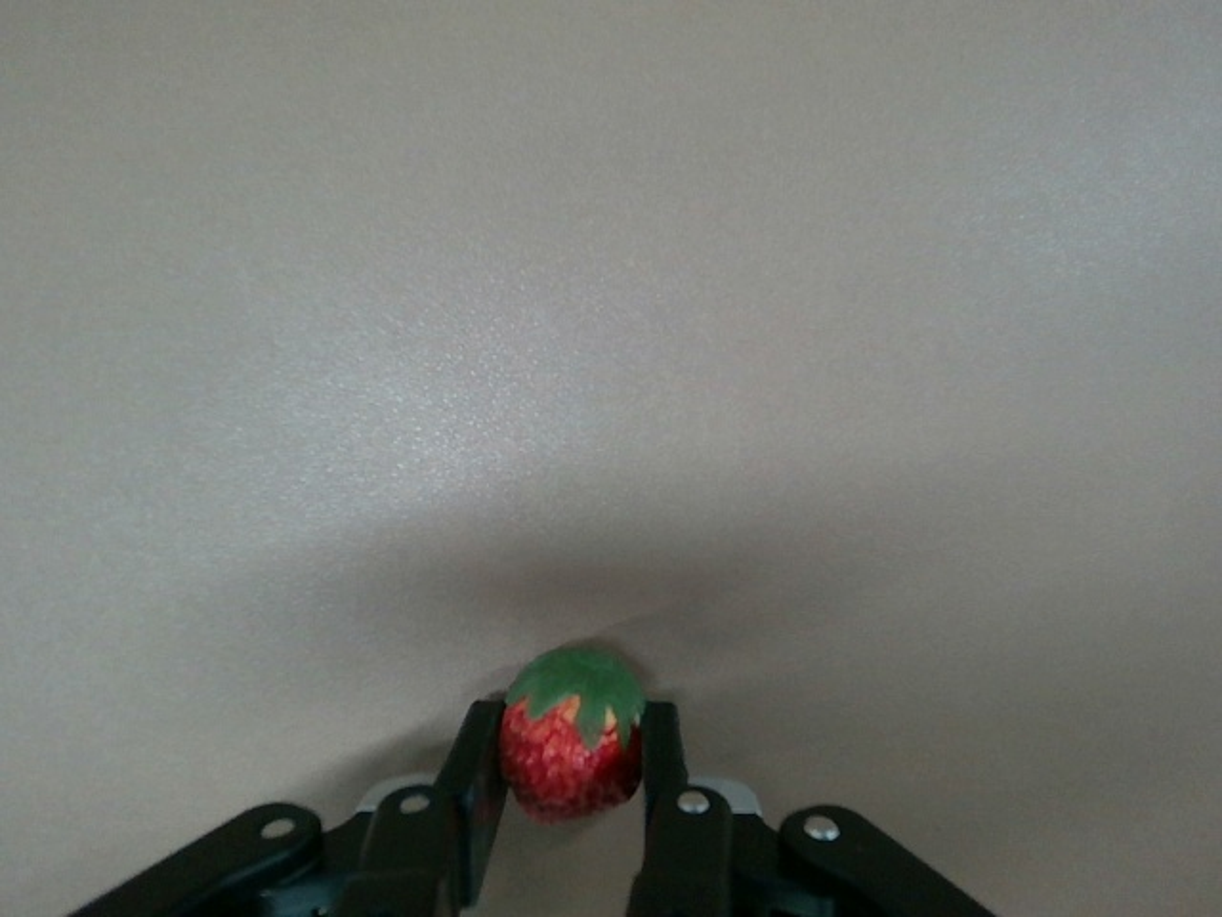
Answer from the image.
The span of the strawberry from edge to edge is 3 centimeters.
